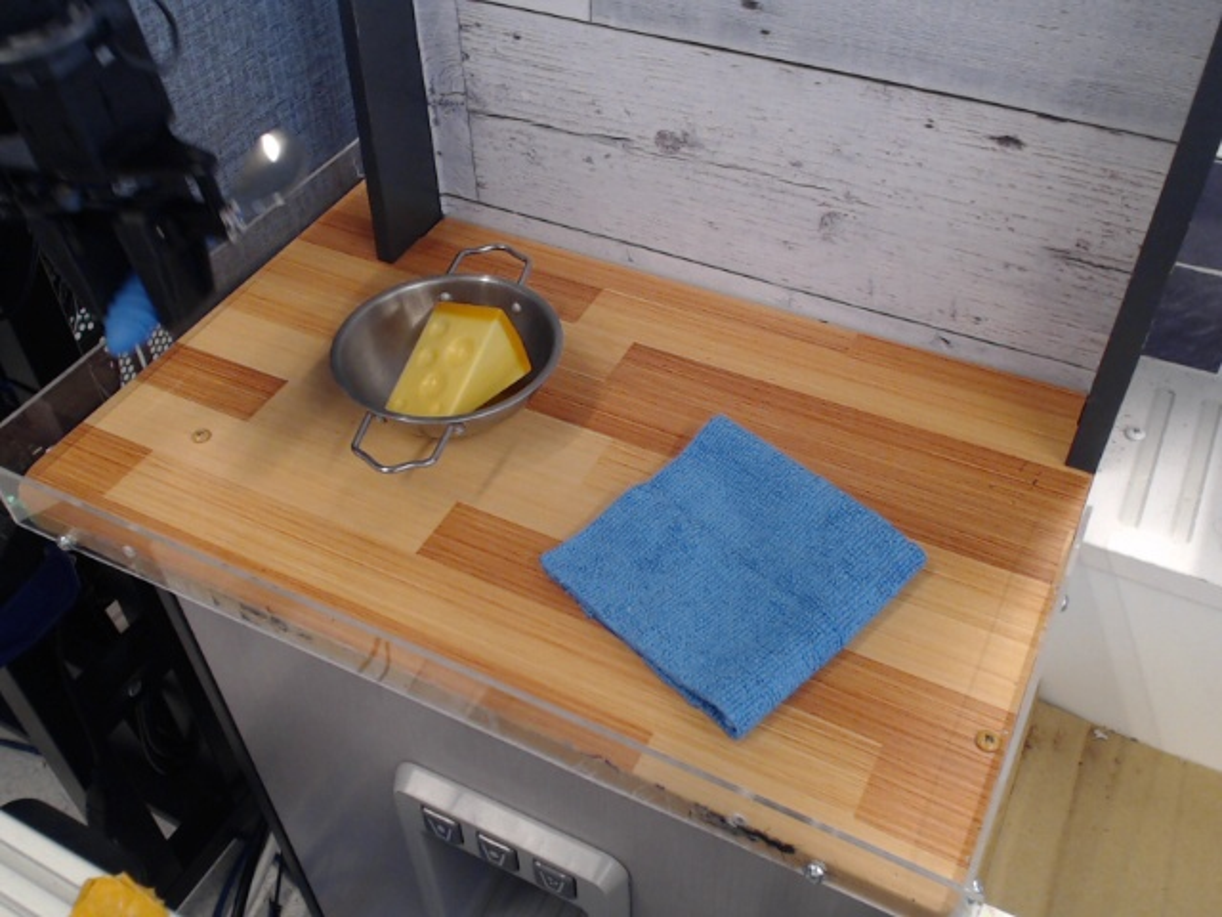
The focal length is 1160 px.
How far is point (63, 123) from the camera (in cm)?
37.9
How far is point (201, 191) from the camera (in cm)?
39.3
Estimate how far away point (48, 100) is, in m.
0.374
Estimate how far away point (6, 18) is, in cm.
35.7
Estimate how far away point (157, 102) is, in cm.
41.1
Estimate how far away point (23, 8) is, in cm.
35.6
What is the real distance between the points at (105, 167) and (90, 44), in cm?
3.9
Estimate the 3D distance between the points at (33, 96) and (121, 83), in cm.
3.0
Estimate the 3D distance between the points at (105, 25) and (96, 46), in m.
0.009
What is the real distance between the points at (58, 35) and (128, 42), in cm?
3.3
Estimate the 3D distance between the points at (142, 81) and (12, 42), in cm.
4.7
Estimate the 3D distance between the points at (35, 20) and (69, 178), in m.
0.053
